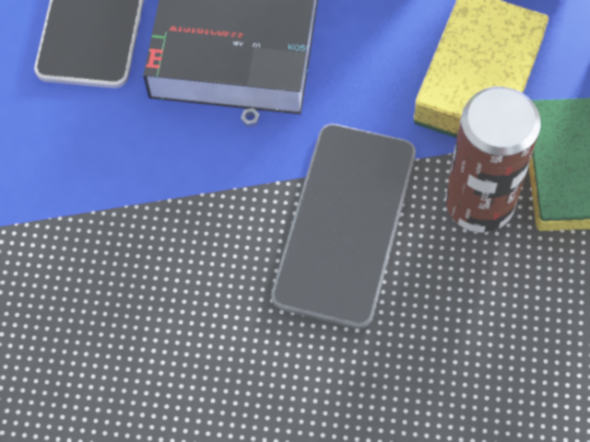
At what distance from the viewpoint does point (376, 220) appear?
97.9cm

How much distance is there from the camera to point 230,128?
102.4 centimetres

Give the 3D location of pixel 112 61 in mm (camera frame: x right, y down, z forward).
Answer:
(-146, -129, 1043)

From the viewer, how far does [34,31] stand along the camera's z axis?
1.066 m

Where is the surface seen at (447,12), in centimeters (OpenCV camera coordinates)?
(12.5, -17.2, 106.6)

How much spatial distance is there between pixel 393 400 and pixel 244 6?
33.3 cm

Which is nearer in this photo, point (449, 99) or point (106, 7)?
point (449, 99)

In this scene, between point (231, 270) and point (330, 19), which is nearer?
point (231, 270)

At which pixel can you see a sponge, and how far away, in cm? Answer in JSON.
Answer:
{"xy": [477, 59], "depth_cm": 100.5}

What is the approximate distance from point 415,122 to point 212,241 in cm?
18.6

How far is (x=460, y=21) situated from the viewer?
1.020 m

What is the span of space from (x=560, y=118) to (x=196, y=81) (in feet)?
0.921

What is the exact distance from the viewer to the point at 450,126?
1003 mm

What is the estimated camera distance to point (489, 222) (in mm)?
962

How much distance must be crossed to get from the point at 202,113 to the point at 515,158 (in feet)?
0.906

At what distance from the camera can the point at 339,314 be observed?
3.111ft

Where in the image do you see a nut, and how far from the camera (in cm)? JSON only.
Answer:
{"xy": [250, 113], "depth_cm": 102.6}

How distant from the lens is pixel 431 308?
3.143 ft
